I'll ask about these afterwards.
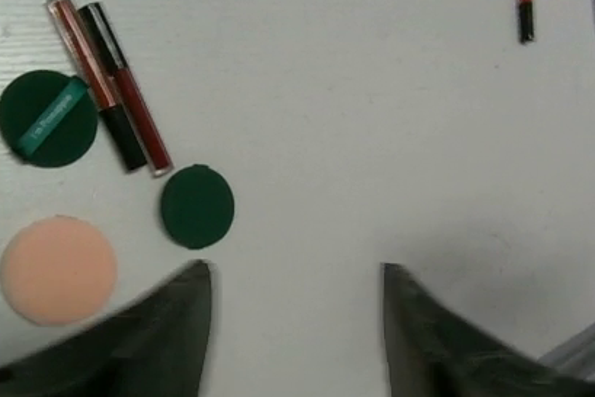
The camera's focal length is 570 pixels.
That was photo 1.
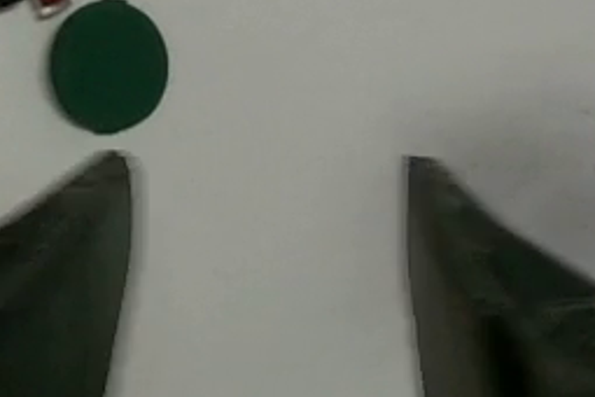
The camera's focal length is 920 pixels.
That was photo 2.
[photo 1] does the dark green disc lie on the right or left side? left
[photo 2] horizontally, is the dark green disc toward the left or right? left
